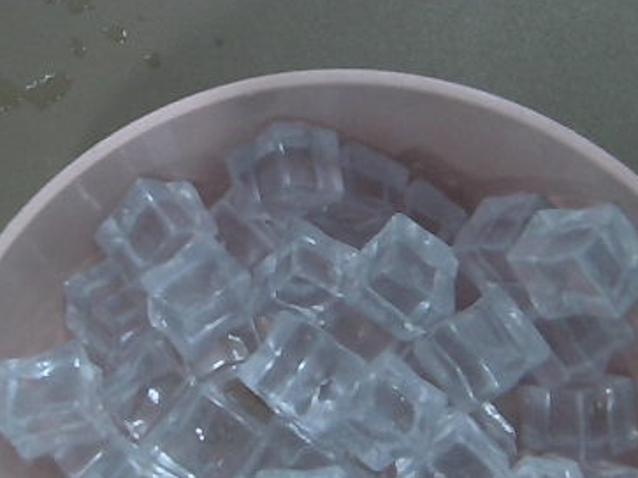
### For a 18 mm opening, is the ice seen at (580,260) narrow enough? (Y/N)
N.

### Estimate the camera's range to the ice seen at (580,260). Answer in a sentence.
That's 191 mm.

